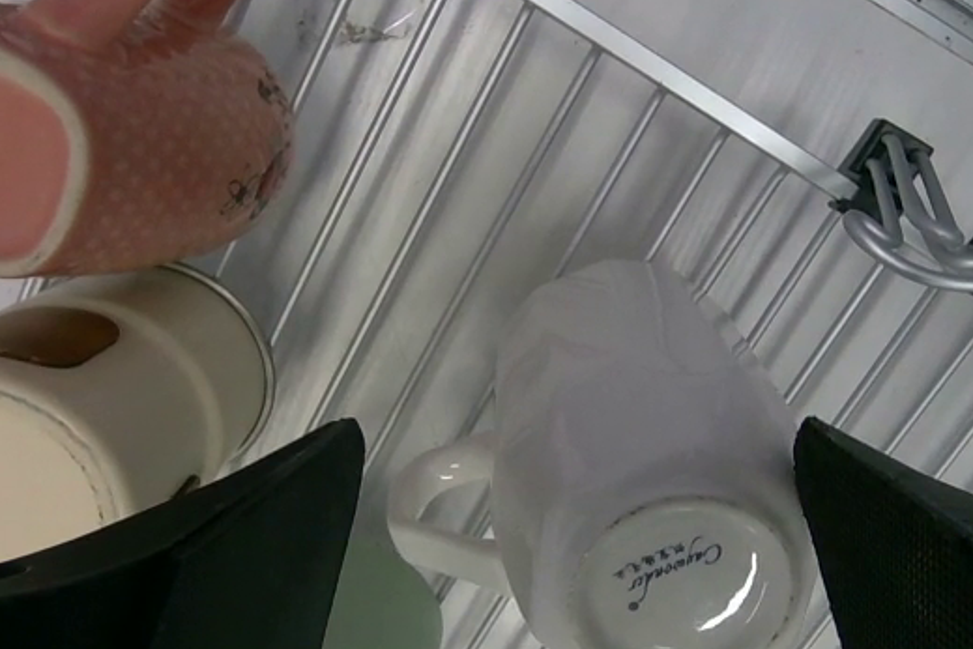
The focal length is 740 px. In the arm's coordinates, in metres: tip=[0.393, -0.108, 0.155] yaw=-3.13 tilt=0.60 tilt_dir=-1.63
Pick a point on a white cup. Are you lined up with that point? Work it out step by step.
White cup: at (650, 550)
Where the gripper would land, going straight down: (571, 396)
Gap right in the picture: about 0.014 m
Gap up in the picture: about -0.021 m
Picture right, in the arm's axes = (cos(yaw), sin(yaw)) = (cos(-3.13), sin(-3.13)) = (-1.000, -0.012)
Picture up, in the arm's axes = (-sin(yaw), cos(yaw)) = (0.012, -1.000)
Move = gap right * picture right + gap up * picture up = 0.014 * (-1.000, -0.012) + (-0.021) * (0.012, -1.000) = (-0.014, 0.021) m
New position = tip + move = (0.393, -0.108) + (-0.014, 0.021) = (0.379, -0.087) m
Length of the move = sqrt((-0.014)^2 + 0.021^2) = 0.025 m
Lined up (within 0.02 m)? 0.025 >= 0.02, so no
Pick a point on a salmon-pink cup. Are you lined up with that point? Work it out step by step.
Salmon-pink cup: at (130, 128)
Where the gripper would land, going straight down: (571, 396)
Gap right in the picture: about -0.087 m
Gap up in the picture: about 0.057 m
Picture right, in the arm's axes = (cos(yaw), sin(yaw)) = (cos(-3.13), sin(-3.13)) = (-1.000, -0.012)
Picture up, in the arm's axes = (-sin(yaw), cos(yaw)) = (0.012, -1.000)
Move = gap right * picture right + gap up * picture up = -0.087 * (-1.000, -0.012) + 0.057 * (0.012, -1.000) = (0.088, -0.056) m
New position = tip + move = (0.393, -0.108) + (0.088, -0.056) = (0.481, -0.164) m
Length of the move = sqrt(0.088^2 + (-0.056)^2) = 0.104 m
Lined up (within 0.02 m)? 0.104 >= 0.02, so no
